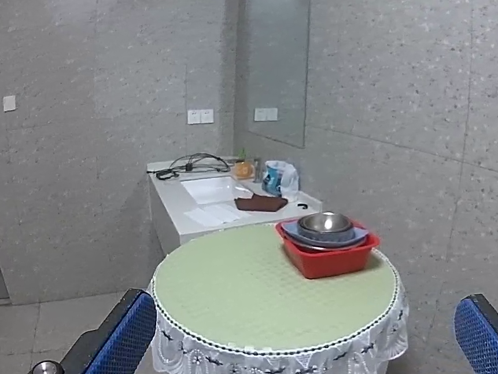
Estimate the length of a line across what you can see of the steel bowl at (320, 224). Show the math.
Actual size: about 13.4 cm
Opposite edges: (298, 224), (351, 221)
Apparent size = sqrt((351 - 298)^2 + (224 - 221)^2) = 53 px
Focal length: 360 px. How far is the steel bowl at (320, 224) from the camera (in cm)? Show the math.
Distance from the camera = focal length * actual size / apparent size = 360 * 13.4 / 53 = 91.0 cm
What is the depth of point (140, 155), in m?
2.083
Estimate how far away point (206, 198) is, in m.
1.650
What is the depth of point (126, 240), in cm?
215.7
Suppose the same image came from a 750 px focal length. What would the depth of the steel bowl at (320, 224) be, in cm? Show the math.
Distance from the camera = focal length * actual size / apparent size = 750 * 13.4 / 53 = 189.6 cm
